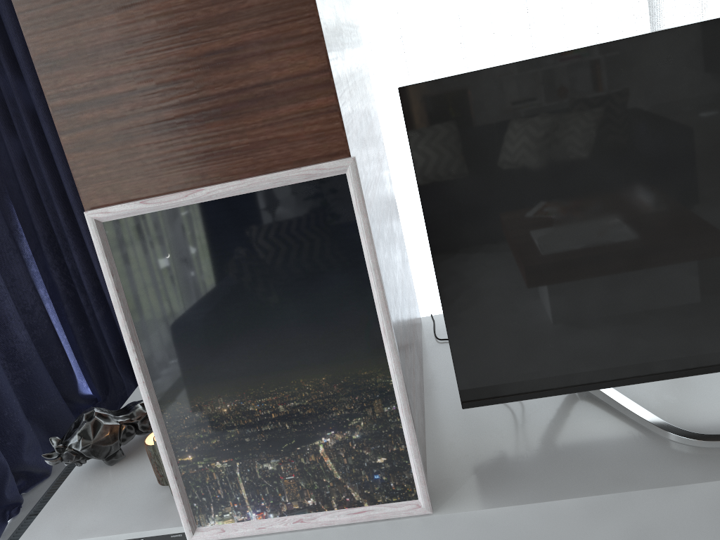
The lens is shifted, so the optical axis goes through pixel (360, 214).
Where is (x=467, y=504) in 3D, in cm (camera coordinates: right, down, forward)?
(21, 56, 119)

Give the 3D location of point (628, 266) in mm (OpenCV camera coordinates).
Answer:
(533, 104, 1231)

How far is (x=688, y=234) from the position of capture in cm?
120

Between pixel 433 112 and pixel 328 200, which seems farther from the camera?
pixel 433 112

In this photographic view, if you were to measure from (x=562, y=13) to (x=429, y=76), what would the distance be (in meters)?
0.55

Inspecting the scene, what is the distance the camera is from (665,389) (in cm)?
140

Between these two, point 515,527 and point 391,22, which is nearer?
point 515,527

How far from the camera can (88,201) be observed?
112cm

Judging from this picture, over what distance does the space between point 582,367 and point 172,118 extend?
95 centimetres

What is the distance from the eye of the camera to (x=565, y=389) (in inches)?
51.7

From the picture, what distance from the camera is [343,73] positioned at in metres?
1.18

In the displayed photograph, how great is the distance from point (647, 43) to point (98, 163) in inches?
39.5

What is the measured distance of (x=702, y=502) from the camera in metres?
1.13

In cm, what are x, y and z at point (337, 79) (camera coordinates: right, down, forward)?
(-4, -23, 107)

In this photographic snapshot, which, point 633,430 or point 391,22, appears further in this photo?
point 391,22

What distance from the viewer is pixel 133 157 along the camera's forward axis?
109 cm

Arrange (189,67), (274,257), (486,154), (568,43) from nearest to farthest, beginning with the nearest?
1. (189,67)
2. (274,257)
3. (486,154)
4. (568,43)

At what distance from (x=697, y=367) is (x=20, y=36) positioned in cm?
256

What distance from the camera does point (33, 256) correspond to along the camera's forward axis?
2747 mm

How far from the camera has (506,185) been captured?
3.95ft

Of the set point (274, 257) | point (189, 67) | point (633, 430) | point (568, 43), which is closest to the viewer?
point (189, 67)

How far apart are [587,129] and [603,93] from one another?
70 mm

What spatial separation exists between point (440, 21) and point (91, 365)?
2.17 m
